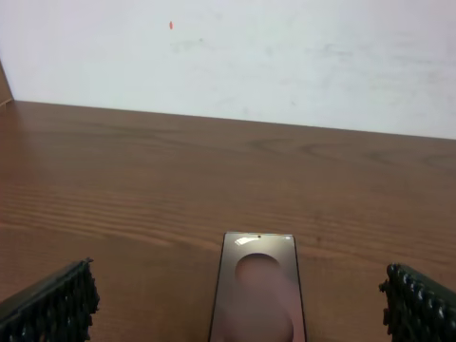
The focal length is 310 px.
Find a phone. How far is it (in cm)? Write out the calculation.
Position in the image: (257, 309)
Endpoints: (217, 287), (299, 287)
Span in pixels = 299 − 217 = 82 px
Real span ≈ 7.7 cm
Depth = focal length × real span ÷ span in pixels = 310 × 7.7 ÷ 82 = 29.1 cm
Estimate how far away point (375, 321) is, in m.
0.265
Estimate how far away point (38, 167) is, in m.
0.431
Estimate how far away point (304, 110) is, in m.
0.599
